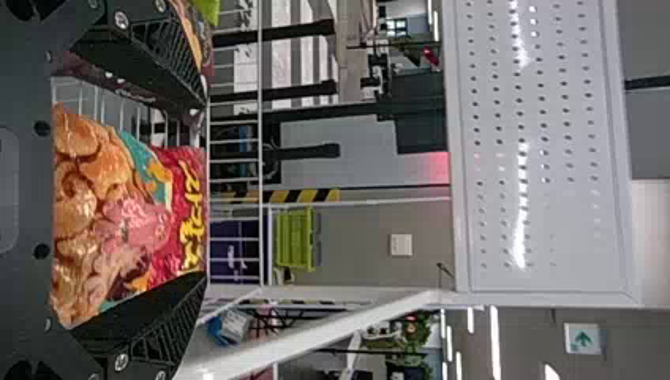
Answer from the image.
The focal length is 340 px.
Report the depth value at the spot at pixel <414, 24>. In centimetres, please. Just the number.
Answer: 890.7
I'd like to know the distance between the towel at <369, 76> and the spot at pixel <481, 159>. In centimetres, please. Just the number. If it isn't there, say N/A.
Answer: N/A
Locate a red bag and estimate the distance from the camera (centimetres). If it isn't there, say N/A.
Answer: <119, 214>, 27.0 cm
